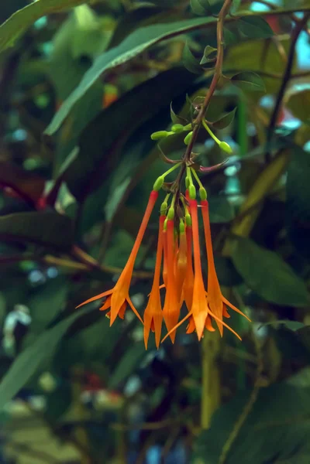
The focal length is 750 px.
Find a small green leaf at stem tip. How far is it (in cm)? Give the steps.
Location: (248, 81)
Edge pixels: (232, 77), (264, 85)
Apparent size = √((264 − 232)² + (85 − 77)²) = 33 px
Real size ≈ 1.3 cm
Distance from the camera = focal length × real size / apparent size = 750 × 1.3 / 33 = 29.5 cm
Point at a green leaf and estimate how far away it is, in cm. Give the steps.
Location: (122, 58)
Edge pixels: (46, 131), (211, 18)
Apparent size = √((211 − 46)² + (131 − 18)²) = 200 px
Real size ≈ 8.8 cm
Distance from the camera = focal length × real size / apparent size = 750 × 8.8 / 200 = 33.0 cm
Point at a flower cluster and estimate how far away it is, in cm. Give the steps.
Location: (174, 267)
Edge pixels: (157, 346), (182, 164)
Apparent size = √((182 − 157)² + (346 − 164)²) = 184 px
Real size ≈ 6.9 cm
Distance from the camera = focal length × real size / apparent size = 750 × 6.9 / 184 = 28.1 cm
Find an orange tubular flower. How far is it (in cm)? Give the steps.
Location: (198, 278)
Edge pixels: (194, 199), (200, 339)
Apparent size = √((200 − 194)² + (339 − 199)²) = 140 px
Real size ≈ 4.9 cm
Distance from the camera = focal length × real size / apparent size = 750 × 4.9 / 140 = 26.3 cm
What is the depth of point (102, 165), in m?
0.39
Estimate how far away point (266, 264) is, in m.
0.37
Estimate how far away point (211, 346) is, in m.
0.42
